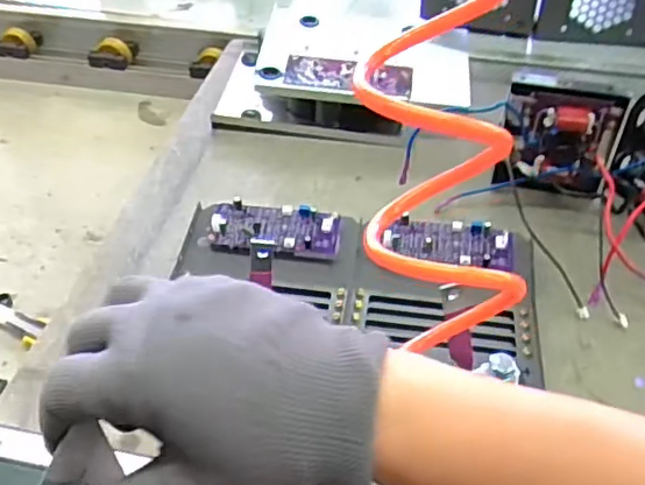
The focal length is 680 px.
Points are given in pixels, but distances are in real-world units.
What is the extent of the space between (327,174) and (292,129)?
0.087 meters

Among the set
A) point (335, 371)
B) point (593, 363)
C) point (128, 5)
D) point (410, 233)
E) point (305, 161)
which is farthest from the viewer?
point (128, 5)

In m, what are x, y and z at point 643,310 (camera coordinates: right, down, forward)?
(0.263, 0.056, 0.557)

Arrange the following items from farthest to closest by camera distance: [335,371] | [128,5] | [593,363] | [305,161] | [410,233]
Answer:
1. [128,5]
2. [305,161]
3. [410,233]
4. [593,363]
5. [335,371]

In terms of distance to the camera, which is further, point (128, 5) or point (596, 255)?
point (128, 5)

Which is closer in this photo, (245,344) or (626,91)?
(245,344)

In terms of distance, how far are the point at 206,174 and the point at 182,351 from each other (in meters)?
0.481

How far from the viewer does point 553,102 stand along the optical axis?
605 millimetres

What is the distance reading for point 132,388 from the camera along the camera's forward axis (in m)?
0.233

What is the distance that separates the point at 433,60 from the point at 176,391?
60.0 centimetres

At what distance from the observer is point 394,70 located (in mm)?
724

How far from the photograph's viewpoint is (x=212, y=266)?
582 millimetres

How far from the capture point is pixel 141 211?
659 mm

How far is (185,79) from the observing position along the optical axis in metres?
0.917

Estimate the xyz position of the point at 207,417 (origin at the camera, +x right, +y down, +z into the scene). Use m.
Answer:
(-0.039, 0.059, 0.229)

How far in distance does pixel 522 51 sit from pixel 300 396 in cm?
78.2

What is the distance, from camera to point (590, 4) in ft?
2.786

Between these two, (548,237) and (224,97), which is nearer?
(548,237)

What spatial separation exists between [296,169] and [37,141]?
393 mm

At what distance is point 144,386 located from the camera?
0.232 m

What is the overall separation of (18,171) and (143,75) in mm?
218

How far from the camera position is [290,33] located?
76.3 centimetres

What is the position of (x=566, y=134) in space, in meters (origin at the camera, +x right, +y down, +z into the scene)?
(0.220, -0.097, 0.612)
